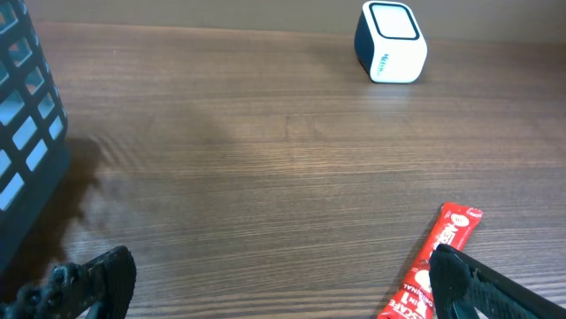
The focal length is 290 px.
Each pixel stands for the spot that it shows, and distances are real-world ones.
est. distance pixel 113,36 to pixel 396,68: 477 millimetres.
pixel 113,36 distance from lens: 490 millimetres.
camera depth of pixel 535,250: 269 millimetres.
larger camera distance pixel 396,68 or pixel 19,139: Pixel 396,68.
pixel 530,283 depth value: 244 millimetres.
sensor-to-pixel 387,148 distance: 352 millimetres.
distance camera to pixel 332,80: 457 millimetres.
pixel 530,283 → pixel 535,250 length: 41 millimetres.
